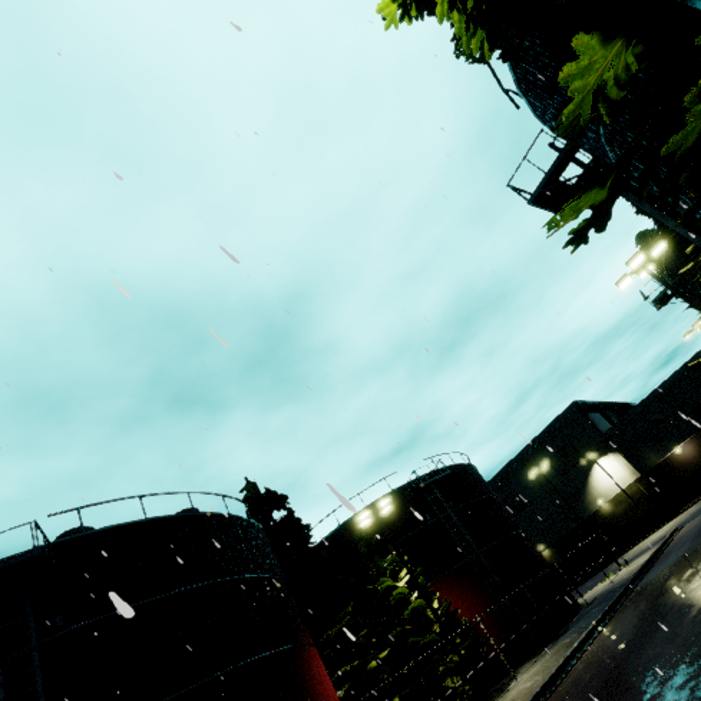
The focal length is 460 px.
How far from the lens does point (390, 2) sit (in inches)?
167

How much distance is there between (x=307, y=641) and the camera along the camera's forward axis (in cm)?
1999

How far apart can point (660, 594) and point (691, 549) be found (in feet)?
21.3

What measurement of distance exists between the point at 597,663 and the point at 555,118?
54.3 feet

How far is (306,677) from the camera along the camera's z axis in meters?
17.7

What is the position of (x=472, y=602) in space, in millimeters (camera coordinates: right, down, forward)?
(7394, 15098, 26089)

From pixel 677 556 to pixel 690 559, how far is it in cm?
390

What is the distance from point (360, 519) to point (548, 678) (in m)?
11.1

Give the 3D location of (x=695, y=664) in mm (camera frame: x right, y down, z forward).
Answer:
(6928, 6287, 8296)

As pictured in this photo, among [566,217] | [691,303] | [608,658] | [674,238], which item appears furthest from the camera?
[674,238]

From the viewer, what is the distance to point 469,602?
26.1 m

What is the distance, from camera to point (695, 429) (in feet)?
147

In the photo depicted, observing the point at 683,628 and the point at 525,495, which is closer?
the point at 683,628

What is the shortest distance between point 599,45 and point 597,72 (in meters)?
0.12

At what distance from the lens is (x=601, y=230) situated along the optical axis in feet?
12.3

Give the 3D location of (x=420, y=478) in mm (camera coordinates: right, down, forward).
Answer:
(5059, 8940, 31060)

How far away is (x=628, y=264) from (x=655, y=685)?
15.0m

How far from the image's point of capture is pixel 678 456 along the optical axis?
4868 cm

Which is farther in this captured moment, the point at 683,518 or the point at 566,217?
the point at 683,518

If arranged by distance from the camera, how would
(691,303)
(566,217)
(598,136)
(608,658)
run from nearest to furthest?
(566,217)
(598,136)
(608,658)
(691,303)

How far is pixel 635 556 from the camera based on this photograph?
132ft

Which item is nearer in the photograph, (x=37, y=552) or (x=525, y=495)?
(x=37, y=552)

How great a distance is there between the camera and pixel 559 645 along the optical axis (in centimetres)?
2103
